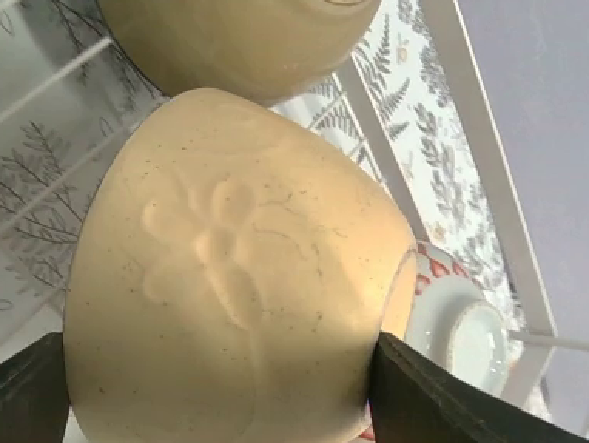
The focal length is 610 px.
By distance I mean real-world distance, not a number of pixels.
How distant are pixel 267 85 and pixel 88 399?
0.122 metres

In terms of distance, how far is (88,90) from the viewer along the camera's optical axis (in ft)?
0.806

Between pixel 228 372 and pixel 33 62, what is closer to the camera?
pixel 228 372

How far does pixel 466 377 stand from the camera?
0.872 ft

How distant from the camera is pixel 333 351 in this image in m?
0.133

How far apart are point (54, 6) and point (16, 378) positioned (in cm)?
17.8

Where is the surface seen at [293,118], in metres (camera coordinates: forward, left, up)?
(0.336, 0.001, 0.055)

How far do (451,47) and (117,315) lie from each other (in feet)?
0.603

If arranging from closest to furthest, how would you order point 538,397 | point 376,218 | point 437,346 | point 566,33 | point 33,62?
point 376,218 < point 33,62 < point 437,346 < point 566,33 < point 538,397

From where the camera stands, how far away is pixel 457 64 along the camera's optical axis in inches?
10.15

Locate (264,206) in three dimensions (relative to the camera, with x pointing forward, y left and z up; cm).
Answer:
(13.9, 0.7, 0.3)

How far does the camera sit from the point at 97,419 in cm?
13.1

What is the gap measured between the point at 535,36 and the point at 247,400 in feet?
1.324

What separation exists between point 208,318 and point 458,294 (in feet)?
0.559

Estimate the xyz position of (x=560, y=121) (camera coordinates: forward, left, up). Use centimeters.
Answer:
(47.5, -19.4, 7.3)

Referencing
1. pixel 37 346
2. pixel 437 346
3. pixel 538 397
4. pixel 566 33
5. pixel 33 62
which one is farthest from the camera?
pixel 538 397

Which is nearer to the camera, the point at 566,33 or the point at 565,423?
the point at 566,33

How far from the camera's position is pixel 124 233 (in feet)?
0.428

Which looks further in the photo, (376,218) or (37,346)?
(376,218)

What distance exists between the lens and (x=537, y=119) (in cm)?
48.4

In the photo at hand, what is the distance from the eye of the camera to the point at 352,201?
0.149 meters

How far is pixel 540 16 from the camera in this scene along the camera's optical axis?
1.453ft

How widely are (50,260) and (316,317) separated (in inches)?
5.71
